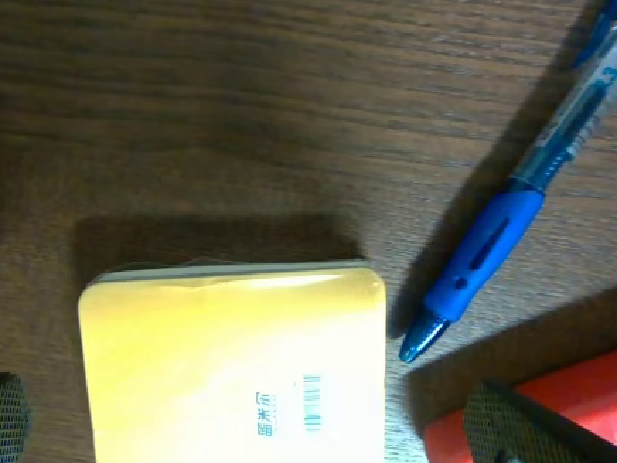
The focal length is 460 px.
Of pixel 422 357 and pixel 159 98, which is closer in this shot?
pixel 159 98

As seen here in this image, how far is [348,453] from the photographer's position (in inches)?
5.18

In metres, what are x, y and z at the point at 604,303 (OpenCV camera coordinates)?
(0.086, 0.021, 0.146)

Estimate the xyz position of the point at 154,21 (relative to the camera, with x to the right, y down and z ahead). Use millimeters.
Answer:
(-41, -57, 119)

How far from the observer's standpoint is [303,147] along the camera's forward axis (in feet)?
0.422

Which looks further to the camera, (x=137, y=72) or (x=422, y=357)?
(x=422, y=357)

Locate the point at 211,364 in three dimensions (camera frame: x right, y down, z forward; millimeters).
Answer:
(-26, 35, 119)

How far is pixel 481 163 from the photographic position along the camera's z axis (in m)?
0.135

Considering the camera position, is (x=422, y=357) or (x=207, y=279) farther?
(x=422, y=357)

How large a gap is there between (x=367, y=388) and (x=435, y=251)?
0.043 metres

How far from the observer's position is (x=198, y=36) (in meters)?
0.121

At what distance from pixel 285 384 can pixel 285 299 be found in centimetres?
2.4

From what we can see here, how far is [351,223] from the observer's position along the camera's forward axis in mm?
134

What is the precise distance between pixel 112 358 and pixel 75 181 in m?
0.051

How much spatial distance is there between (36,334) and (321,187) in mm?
96

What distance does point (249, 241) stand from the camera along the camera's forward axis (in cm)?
13.2

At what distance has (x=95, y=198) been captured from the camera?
0.409 ft

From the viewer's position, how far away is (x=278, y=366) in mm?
122

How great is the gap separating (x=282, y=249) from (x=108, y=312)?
51mm

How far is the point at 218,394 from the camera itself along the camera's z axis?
12.1cm

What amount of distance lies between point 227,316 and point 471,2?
0.345ft
